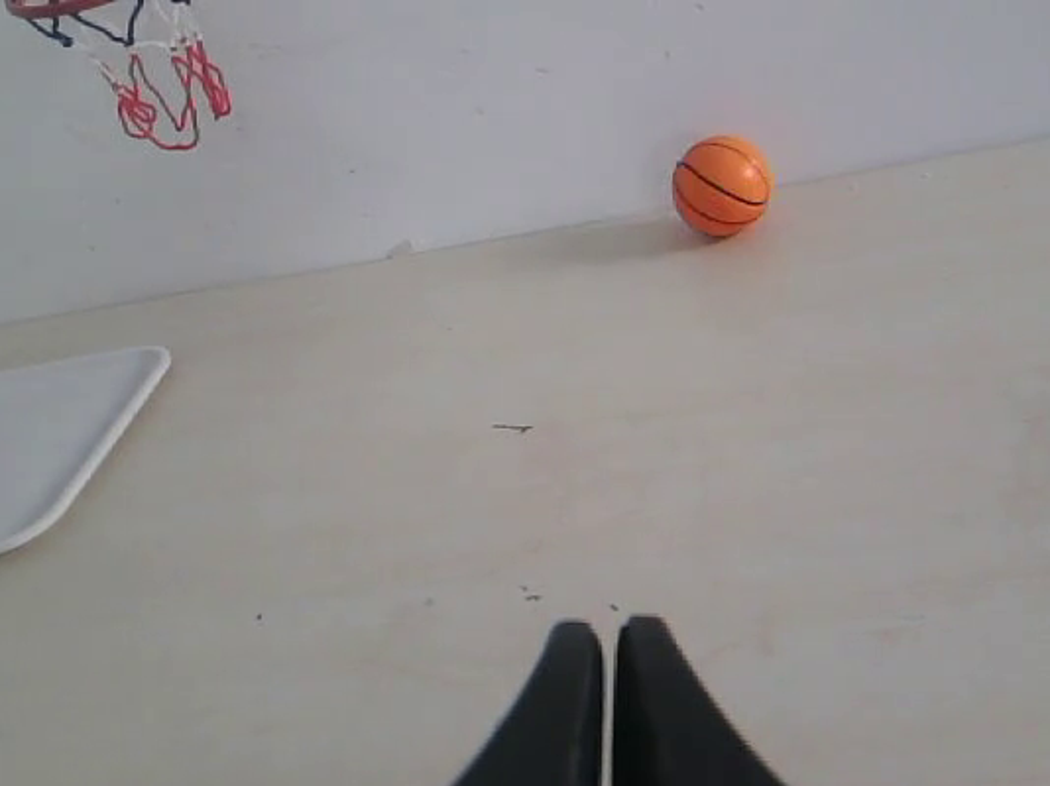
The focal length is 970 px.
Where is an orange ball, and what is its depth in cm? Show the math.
Location: (724, 181)
Edge pixels: (676, 208), (766, 163)
Apparent size = √((766 − 676)² + (208 − 163)²) = 101 px
Physical size ≈ 6.0 cm
Depth = focal length × physical size ÷ apparent size = 970 × 6.0 ÷ 101 = 57.6 cm
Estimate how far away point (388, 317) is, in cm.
62.2
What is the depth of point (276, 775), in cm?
32.8
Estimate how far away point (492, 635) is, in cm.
36.0
